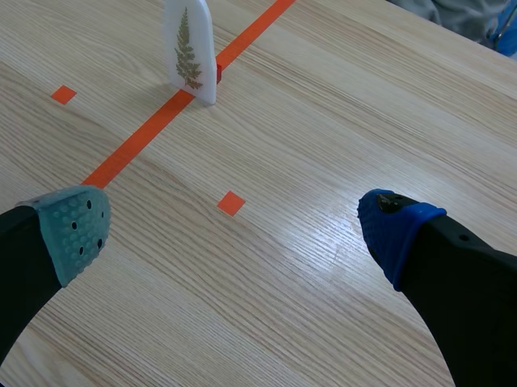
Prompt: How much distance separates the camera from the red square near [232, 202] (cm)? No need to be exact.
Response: 30 centimetres from the camera.

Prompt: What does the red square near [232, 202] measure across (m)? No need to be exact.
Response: I'd estimate 0.02 metres.

